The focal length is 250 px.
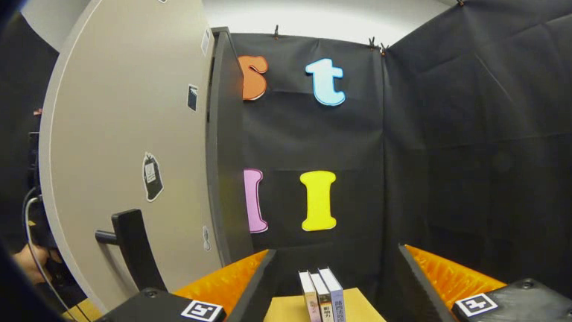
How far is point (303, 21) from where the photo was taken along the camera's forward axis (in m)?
1.205

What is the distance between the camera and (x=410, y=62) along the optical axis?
0.947 m

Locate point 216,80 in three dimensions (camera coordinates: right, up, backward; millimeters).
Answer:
(-150, 180, -452)

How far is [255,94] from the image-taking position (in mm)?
1072

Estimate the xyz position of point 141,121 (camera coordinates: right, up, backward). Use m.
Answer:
(-0.150, 0.041, -0.208)

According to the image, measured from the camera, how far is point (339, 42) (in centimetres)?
119.3

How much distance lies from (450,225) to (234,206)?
74.4 cm

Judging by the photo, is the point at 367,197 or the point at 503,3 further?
the point at 367,197

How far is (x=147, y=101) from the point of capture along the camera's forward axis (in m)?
0.215

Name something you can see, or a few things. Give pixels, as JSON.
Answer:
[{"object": "door", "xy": [130, 130]}]

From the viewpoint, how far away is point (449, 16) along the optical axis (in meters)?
0.607

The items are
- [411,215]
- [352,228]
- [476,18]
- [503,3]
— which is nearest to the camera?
[503,3]

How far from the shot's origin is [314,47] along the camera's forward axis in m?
1.161

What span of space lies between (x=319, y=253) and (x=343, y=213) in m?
0.258

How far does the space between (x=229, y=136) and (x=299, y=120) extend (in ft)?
1.937

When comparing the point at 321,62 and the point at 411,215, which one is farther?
the point at 321,62

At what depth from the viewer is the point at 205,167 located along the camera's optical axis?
1.421 feet

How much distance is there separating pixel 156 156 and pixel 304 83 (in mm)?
1013
